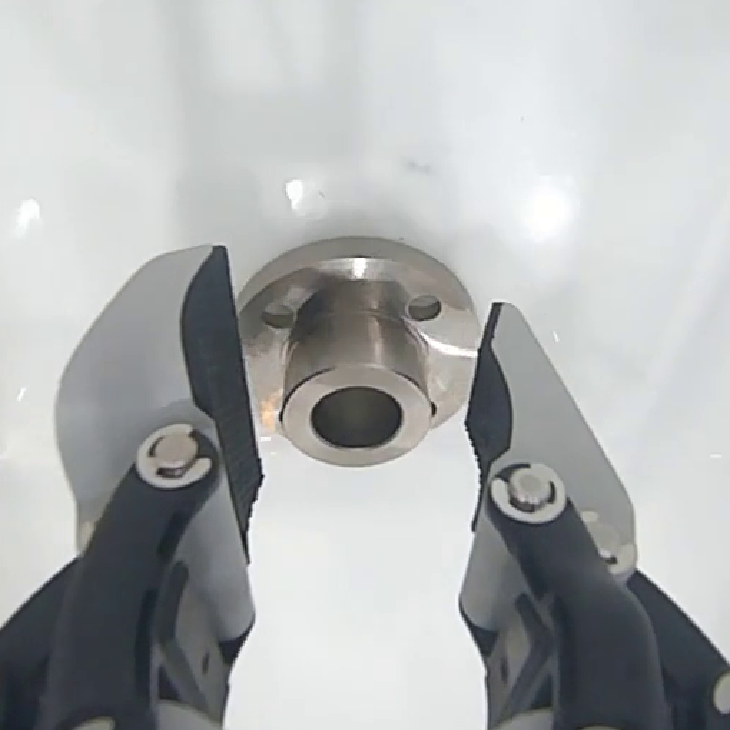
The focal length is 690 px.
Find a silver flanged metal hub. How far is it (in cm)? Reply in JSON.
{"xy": [354, 359], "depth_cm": 12.8}
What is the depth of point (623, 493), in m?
0.093
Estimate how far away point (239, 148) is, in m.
0.125
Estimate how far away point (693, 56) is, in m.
0.118
